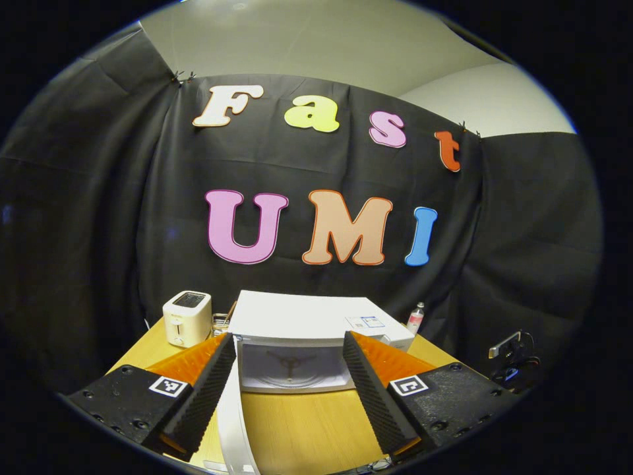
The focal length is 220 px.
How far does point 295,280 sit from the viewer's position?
74.4 centimetres

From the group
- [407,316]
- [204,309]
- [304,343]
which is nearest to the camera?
[304,343]

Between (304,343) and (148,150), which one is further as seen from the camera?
(148,150)

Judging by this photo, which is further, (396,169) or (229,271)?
(396,169)

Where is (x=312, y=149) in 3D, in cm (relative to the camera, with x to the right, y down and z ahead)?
(-0.8, -37.7, 73.4)

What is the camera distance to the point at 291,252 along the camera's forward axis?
73.4 centimetres

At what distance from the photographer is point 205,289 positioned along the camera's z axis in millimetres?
680

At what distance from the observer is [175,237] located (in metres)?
0.641

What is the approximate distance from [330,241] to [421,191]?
1.659 feet

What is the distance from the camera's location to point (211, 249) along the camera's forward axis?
0.681 metres

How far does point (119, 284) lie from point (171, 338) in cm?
33.7

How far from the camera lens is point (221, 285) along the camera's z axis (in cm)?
69.4

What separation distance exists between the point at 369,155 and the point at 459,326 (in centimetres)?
98.6

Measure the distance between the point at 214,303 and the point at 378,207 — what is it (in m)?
0.754

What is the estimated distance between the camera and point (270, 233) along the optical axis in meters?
0.716

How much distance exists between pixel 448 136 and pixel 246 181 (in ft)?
3.600

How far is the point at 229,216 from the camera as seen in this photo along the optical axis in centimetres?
68.7

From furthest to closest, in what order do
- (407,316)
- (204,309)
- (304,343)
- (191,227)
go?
(407,316) → (191,227) → (204,309) → (304,343)

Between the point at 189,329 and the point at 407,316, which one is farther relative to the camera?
the point at 407,316

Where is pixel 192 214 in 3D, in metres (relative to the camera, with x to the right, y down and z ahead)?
(-0.439, -0.099, 0.653)

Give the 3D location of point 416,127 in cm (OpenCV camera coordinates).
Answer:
(52.6, -62.6, 84.6)

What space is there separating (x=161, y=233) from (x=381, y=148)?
960 millimetres

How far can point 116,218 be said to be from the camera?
18.78 inches
